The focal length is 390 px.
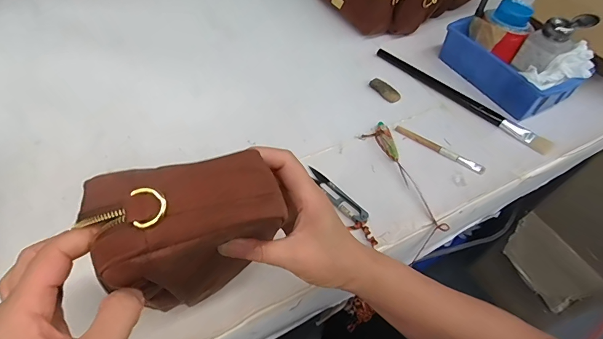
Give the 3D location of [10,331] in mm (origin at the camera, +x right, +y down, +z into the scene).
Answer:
(-148, 83, 196)

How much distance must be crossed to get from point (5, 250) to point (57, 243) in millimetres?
234

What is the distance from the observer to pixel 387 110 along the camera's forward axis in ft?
1.933

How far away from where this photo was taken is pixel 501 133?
57.8cm

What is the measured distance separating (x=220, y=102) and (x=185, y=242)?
374 millimetres

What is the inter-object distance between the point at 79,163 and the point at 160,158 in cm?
9.3

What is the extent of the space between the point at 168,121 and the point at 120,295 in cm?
35.6

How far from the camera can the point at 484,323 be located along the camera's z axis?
1.143ft

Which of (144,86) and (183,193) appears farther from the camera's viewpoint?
(144,86)

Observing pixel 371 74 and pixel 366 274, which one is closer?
pixel 366 274

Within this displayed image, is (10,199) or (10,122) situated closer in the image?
(10,199)

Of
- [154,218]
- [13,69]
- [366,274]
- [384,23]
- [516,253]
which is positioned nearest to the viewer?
[154,218]

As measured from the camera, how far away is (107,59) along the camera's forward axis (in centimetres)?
60.4

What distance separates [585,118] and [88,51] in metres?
0.887

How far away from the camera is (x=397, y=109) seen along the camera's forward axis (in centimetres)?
58.6

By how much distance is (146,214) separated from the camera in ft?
0.710

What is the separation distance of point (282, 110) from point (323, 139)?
0.080 metres

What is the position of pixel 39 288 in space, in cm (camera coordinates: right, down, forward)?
(-14.3, 6.5, 21.1)

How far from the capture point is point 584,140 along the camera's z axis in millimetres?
769

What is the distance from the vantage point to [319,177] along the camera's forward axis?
49.3 centimetres

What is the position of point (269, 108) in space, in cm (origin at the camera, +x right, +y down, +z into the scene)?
(-4.7, -9.0, 56.8)

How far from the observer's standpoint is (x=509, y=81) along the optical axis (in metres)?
0.579

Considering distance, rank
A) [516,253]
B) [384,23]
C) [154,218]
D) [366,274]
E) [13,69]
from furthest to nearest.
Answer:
[516,253]
[384,23]
[13,69]
[366,274]
[154,218]
